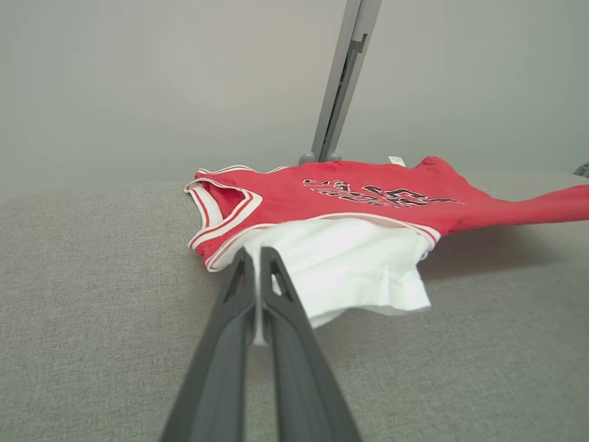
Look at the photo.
The distance between the lens and the point at [424, 349] is 237 millimeters.
A string stretched from the point at [581, 67] to the point at [141, 226] would measure 1137 millimeters.
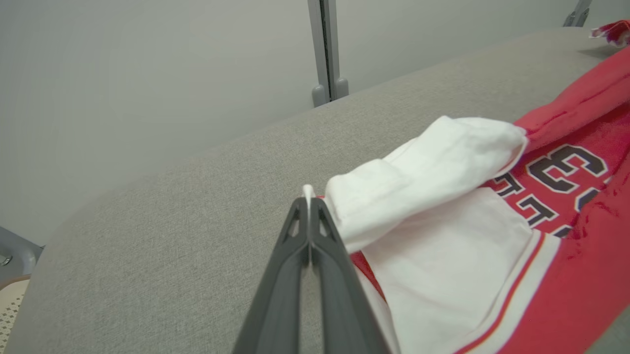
The distance between the lens and the point at [421, 276] is 176 millimeters.
A string stretched from the point at [69, 155] to the point at [169, 150] would measure 215 millimeters.
